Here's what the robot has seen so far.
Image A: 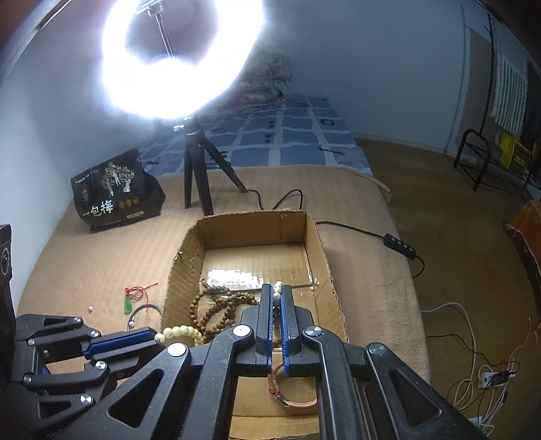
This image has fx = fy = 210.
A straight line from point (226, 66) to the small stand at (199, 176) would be 18 centimeters long.
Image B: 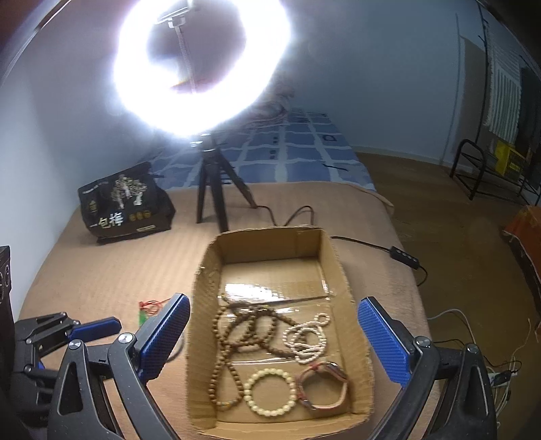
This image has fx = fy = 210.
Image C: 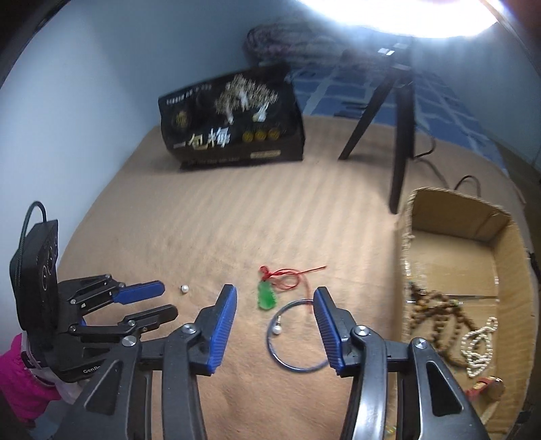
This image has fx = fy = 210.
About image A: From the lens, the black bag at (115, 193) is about 35 centimeters away.
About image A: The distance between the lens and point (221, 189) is 44 centimeters.
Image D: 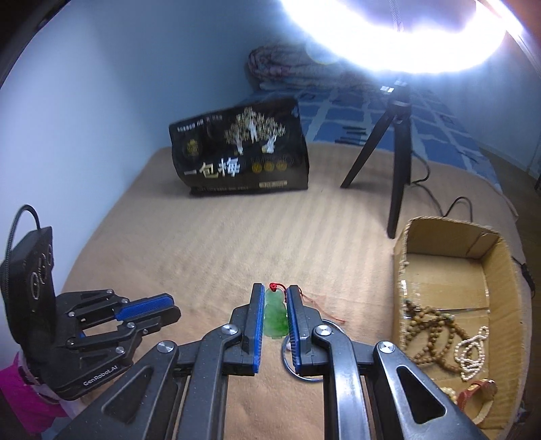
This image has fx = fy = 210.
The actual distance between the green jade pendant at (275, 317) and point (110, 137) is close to 63 centimeters.
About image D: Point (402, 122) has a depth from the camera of 18 centimeters.
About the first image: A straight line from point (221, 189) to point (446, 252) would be 90 centimeters long.
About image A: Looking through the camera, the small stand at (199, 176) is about 31 centimeters away.
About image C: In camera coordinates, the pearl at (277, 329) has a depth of 18 centimeters.
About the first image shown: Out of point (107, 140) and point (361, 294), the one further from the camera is point (107, 140).
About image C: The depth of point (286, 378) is 16 centimeters.
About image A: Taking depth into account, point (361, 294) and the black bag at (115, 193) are 50 centimeters apart.
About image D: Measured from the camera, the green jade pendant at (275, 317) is 13 centimeters away.
